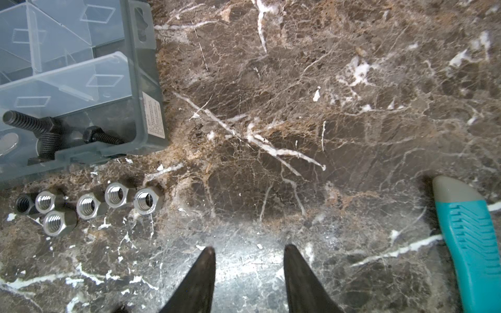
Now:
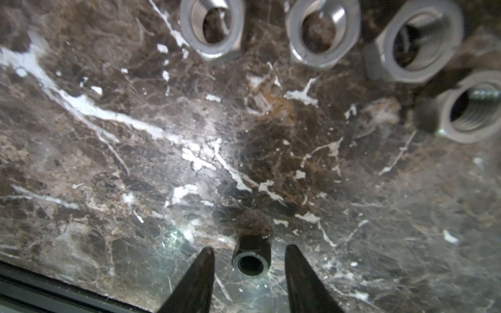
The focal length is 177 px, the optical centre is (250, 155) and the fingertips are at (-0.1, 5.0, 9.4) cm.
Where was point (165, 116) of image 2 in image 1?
[54, 267]
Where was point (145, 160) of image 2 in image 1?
[49, 297]
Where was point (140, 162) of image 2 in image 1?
[47, 300]
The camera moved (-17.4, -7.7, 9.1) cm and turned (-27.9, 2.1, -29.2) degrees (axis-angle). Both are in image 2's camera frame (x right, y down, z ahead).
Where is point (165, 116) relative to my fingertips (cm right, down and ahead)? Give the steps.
Same point in image 1: (54, 267)
Lens distortion: small
Without the rotation = (54, 267) rotated by (27.9, -2.1, 29.2) degrees = (39, 69)
Parallax in x = 39 − 165 = -126 px
Pixels from centre = 39 − 250 = -211 px
Depth = (focal length × move right − pixels from centre × move ahead) / parallax = (177 × (-17.4) − (-211) × 9.1) / (-126) = (-3079.8 − (-1920.1)) / (-126) = -1159.7 / (-126) = 9.2 cm
Right of the camera ≈ -4.5 cm
Down from the camera ≈ -1.9 cm
Offset = (right, down, depth) − fingertips = (-4.5, -1.9, 9.2) − (-0.1, 5.0, 9.4) = (-4.4, -6.9, -0.2) cm
Would closing now pinch that exact spot? no
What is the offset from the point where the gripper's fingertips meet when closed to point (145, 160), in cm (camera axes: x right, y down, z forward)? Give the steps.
Same point in image 1: (49, 297)
Lens distortion: small
Without the rotation = (49, 297) rotated by (27.9, -2.1, 29.2) degrees = (35, 94)
Parallax in x = 35 − 145 = -110 px
Pixels from centre = 35 − 250 = -215 px
Depth = (focal length × move right − pixels from centre × move ahead) / parallax = (177 × (-17.4) − (-215) × 9.1) / (-110) = (-3079.8 − (-1956.5)) / (-110) = -1123.3 / (-110) = 10.2 cm
Right of the camera = (x − centre x) × depth / focal length = (145 − 250) × 10.2 / 177 = -6.1 cm
Down from the camera = (y − centre y) × depth / focal length = (160 − 155) × 10.2 / 177 = 0.3 cm
Offset = (right, down, depth) − fingertips = (-6.1, 0.3, 10.2) − (-0.1, 5.0, 9.4) = (-6.0, -4.7, 0.8) cm
Would closing now pinch that exact spot? no
